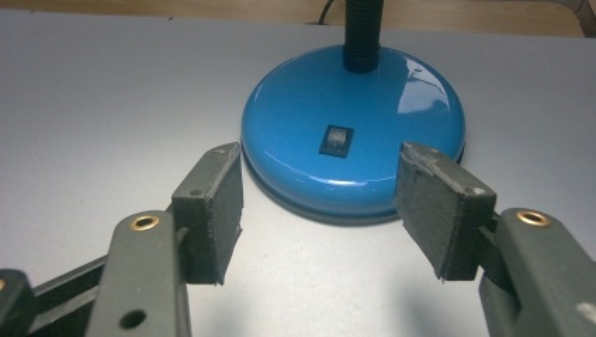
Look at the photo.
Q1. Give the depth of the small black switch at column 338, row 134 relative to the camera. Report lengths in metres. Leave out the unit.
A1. 0.174

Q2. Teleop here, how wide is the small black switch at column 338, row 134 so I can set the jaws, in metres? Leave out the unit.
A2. 0.014

